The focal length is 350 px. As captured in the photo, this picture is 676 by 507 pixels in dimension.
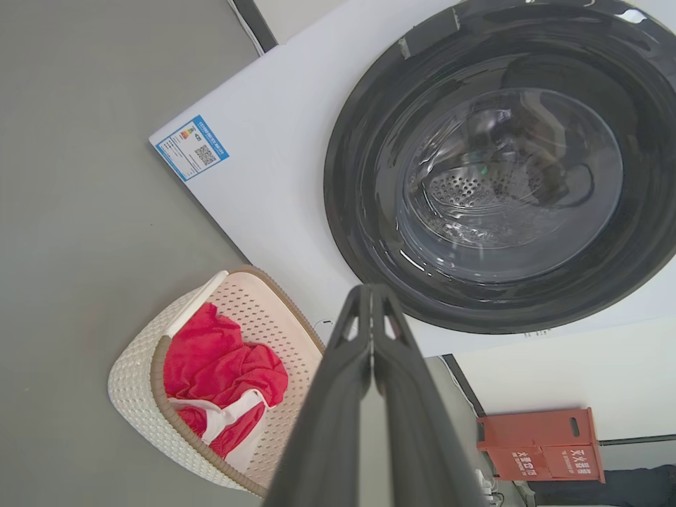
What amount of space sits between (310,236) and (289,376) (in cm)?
24.4

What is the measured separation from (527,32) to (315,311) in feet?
1.867

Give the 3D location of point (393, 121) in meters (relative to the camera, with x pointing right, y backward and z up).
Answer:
(0.067, -0.415, 0.163)

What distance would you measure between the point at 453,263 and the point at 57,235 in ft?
1.803

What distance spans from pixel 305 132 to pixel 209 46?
0.477 meters

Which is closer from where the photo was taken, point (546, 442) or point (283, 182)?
point (283, 182)

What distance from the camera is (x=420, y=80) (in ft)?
1.223

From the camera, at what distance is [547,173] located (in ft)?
1.454

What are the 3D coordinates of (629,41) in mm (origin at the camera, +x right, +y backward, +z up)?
(281, -289, 206)

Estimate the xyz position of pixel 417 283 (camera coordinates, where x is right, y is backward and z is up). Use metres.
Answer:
(0.131, -0.565, -0.050)

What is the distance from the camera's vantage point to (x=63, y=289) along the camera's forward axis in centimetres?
44.4

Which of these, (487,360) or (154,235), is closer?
(154,235)

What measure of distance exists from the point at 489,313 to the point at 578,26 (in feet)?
1.356

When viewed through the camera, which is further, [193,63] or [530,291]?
[193,63]

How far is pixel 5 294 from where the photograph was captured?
0.399m

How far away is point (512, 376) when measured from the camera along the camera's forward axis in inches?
52.28

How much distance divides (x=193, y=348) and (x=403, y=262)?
1.104 feet

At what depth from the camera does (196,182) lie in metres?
0.587

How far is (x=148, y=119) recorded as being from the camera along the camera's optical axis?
0.598 m

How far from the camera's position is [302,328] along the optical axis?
0.568m

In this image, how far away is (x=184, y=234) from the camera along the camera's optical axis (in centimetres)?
59.7

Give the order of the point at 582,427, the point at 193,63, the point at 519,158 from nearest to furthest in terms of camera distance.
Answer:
the point at 519,158, the point at 193,63, the point at 582,427

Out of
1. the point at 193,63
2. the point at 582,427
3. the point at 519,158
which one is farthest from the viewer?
the point at 582,427
